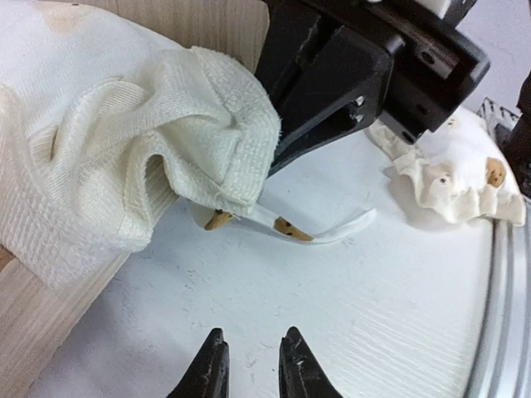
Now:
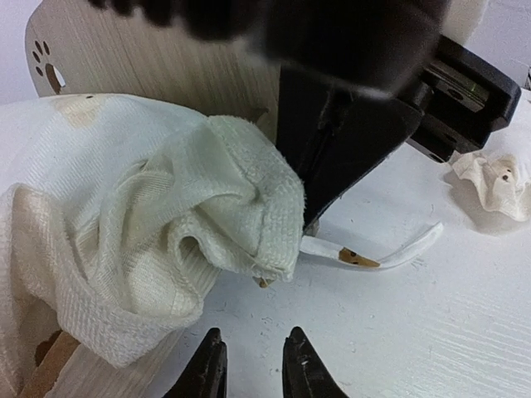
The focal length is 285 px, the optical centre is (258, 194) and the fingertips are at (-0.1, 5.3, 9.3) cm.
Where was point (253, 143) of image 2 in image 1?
[236, 76]
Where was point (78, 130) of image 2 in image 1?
[55, 34]
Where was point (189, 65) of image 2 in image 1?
[177, 2]
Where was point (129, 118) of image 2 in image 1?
[111, 33]
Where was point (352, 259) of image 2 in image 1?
[286, 229]
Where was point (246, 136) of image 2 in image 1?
[229, 69]
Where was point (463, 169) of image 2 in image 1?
[403, 166]
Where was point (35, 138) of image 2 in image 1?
[8, 32]
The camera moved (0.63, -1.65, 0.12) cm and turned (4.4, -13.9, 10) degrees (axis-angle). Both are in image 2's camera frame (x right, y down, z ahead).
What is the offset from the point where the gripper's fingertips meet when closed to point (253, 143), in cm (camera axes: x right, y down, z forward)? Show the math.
Same point in image 1: (236, 76)
Lens distortion: too large to triangulate
Estimated depth ≈ 10.2 cm
Right of the camera = (x − centre x) × depth / focal length = (253 − 258) × 10.2 / 285 = -0.2 cm
Down from the camera = (y − centre y) × depth / focal length = (143 − 194) × 10.2 / 285 = -1.8 cm
From the fingertips = (right, down, depth) − fingertips = (-0.2, -1.8, 10.2) − (-0.1, 5.3, 9.3) = (-0.1, -7.1, 0.9) cm
If I closed now, would that point be between the fingertips? no
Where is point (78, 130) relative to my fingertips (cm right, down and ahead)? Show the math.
Same point in image 1: (55, 34)
Lens distortion: too large to triangulate
Estimated depth ≈ 11.9 cm
Right of the camera ≈ -8.9 cm
Down from the camera ≈ -3.2 cm
From the fingertips = (right, down, depth) − fingertips = (-8.9, -3.2, 11.9) − (-0.1, 5.3, 9.3) = (-8.8, -8.5, 2.6) cm
If I closed now, would that point be between the fingertips? no
